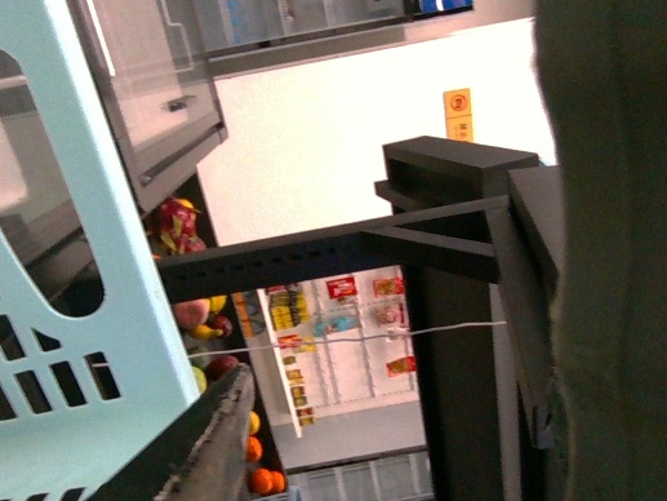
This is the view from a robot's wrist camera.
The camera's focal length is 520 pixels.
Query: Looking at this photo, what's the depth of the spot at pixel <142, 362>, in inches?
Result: 9.2 in
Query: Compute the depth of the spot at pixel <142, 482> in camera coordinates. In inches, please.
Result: 2.7 in
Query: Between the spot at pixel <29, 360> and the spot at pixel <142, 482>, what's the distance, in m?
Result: 0.202 m
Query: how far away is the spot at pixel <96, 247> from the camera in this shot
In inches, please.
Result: 8.8 in
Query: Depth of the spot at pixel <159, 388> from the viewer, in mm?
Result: 236 mm
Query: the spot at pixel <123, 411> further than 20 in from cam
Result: no
